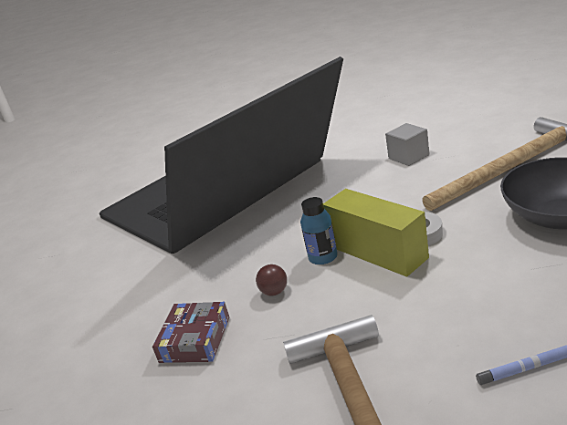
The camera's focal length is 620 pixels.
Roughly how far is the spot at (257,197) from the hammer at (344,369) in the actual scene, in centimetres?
About 47.3cm.
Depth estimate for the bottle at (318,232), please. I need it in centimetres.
Its depth is about 86.3cm.
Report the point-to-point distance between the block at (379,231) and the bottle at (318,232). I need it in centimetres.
~8.9cm
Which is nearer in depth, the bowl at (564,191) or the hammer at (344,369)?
The hammer is nearer the lens.
